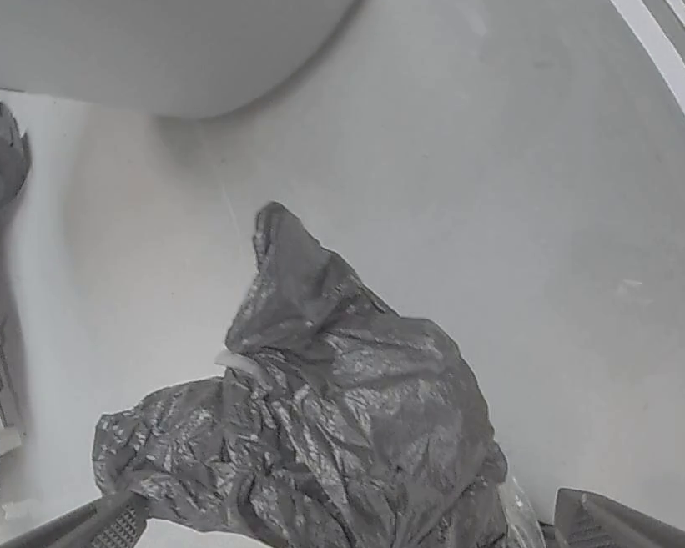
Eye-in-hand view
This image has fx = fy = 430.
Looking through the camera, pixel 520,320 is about 14.9 centimeters away.
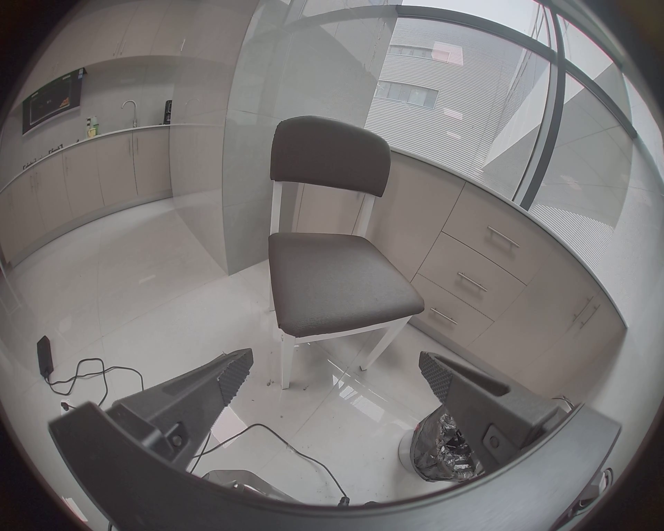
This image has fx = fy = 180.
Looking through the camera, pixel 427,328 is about 90.3 centimeters away.
